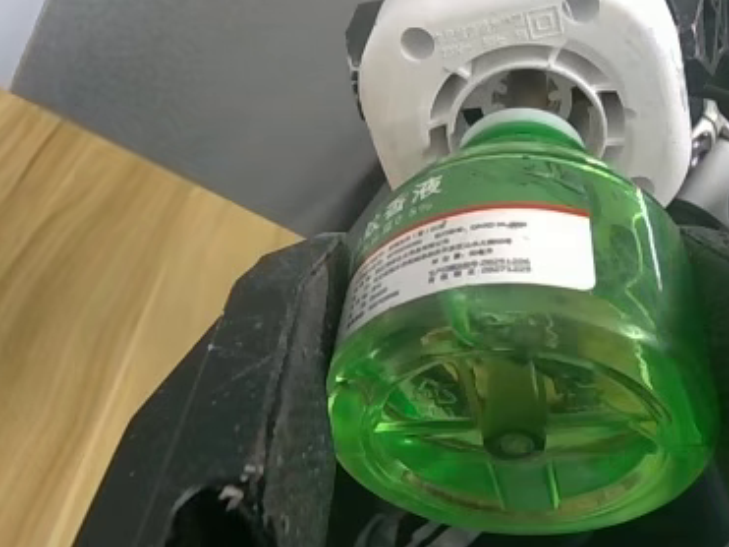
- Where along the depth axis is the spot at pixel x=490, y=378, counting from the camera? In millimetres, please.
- Estimated at 81 mm.
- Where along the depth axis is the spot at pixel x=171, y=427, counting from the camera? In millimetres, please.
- Estimated at 66 mm.
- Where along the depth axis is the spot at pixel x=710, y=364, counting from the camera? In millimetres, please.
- Estimated at 82 mm.
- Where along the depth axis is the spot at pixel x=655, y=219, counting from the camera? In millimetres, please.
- Estimated at 87 mm.
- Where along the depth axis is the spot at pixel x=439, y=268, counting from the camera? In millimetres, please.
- Estimated at 80 mm.
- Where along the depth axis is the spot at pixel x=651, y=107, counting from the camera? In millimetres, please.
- Estimated at 119 mm.
